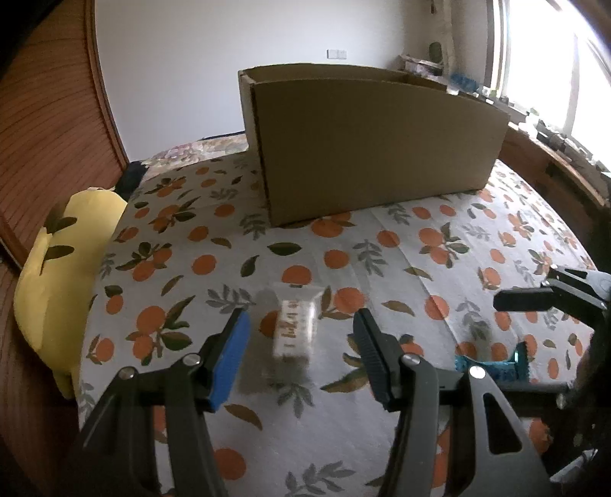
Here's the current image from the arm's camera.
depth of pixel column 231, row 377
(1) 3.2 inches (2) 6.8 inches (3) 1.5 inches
(1) 3.2 inches

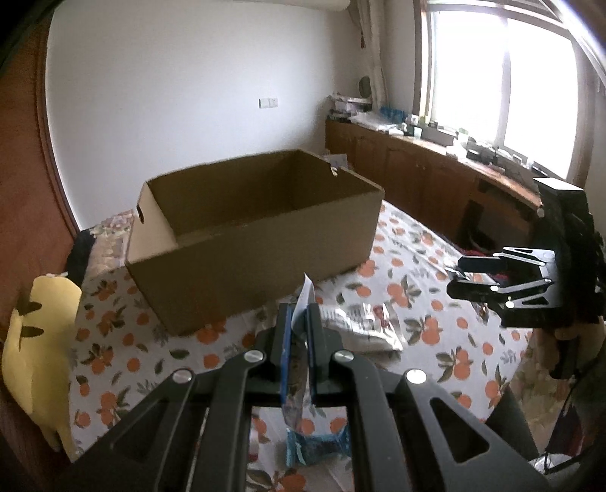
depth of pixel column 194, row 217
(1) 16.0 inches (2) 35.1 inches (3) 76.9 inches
(1) 16.0 inches

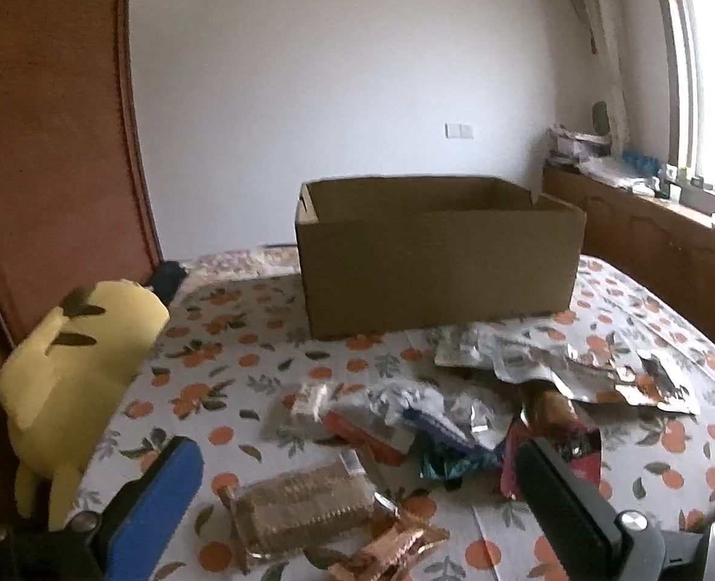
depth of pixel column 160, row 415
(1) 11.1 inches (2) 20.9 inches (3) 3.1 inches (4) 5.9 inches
(1) 11.1 inches

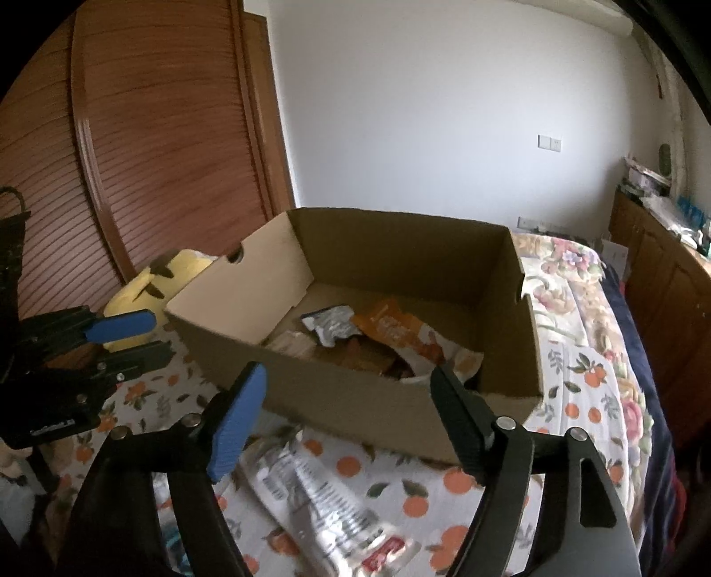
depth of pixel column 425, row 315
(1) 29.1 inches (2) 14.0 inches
(2) 14.0 inches

